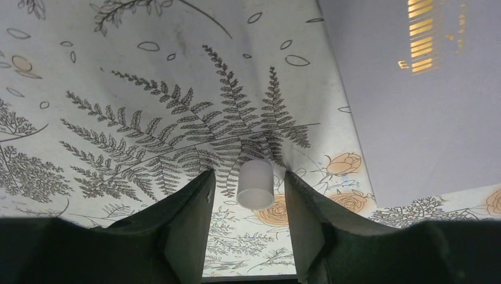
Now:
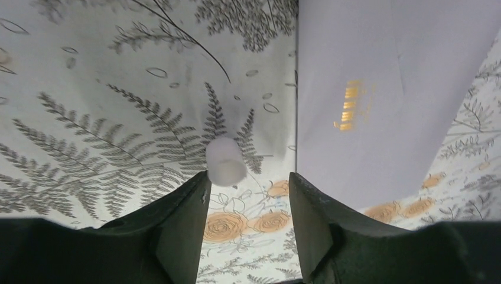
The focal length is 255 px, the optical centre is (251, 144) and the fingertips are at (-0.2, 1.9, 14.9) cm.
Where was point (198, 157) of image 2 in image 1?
[228, 136]
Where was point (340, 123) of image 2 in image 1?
[410, 61]
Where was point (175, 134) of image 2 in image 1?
[194, 113]
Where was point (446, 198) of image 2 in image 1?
out of view
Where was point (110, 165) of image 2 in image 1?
[148, 152]
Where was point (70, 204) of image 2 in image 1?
[132, 189]
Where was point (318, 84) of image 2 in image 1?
[355, 8]
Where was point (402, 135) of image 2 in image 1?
out of view
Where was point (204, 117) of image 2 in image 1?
[217, 88]
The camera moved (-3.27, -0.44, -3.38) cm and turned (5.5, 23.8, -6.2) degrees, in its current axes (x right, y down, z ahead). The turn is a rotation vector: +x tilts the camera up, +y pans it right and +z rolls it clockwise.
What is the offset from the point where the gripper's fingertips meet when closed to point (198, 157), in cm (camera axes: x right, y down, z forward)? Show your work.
Same point in image 1: (228, 136)
Lens distortion: small
Corrected for the turn = (228, 136) rotated by (-5.5, -23.8, 6.2) degrees = (110, 152)
Disparity in x = 110 − 198 = -88 px
Pixels from centre = 110 − 251 = -141 px
Depth = (focal length × move right − pixels from centre × move ahead) ÷ disparity = (255 × (-3.27) − (-141) × (-3.38)) ÷ (-88) = (-833.85 − 476.58) ÷ (-88) = -1310.43 ÷ (-88) = 14.9 cm
Right of the camera = (x − centre x) × depth ÷ focal length = (198 − 251) × 14.9 ÷ 255 = -3.1 cm
Down from the camera = (y − centre y) × depth ÷ focal length = (157 − 144) × 14.9 ÷ 255 = 0.8 cm
Offset = (right, down, depth) − fingertips = (-3.1, 0.8, 14.9) − (-0.2, 1.9, 14.9) = (-2.9, -1.1, 0.0) cm
Between the fingers? maybe
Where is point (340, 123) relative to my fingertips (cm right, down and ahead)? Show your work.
Same point in image 1: (410, 61)
Lens distortion: small
Corrected for the turn = (410, 61) rotated by (-5.5, -23.8, 6.2) degrees = (291, 107)
Disparity in x = 291 − 340 = -49 px
Pixels from centre = 291 − 251 = 40 px
Depth = (focal length × move right − pixels from centre × move ahead) ÷ disparity = (255 × (-3.27) − 40 × (-3.38)) ÷ (-49) = (-833.85 − (-135.2)) ÷ (-49) = -698.65 ÷ (-49) = 14.3 cm
Right of the camera = (x − centre x) × depth ÷ focal length = (340 − 251) × 14.3 ÷ 255 = 5.0 cm
Down from the camera = (y − centre y) × depth ÷ focal length = (123 − 144) × 14.3 ÷ 255 = -1.2 cm
Offset = (right, down, depth) − fingertips = (5.0, -1.2, 14.3) − (-0.2, 1.9, 14.9) = (5.2, -3.1, -0.6) cm
Between the fingers? no
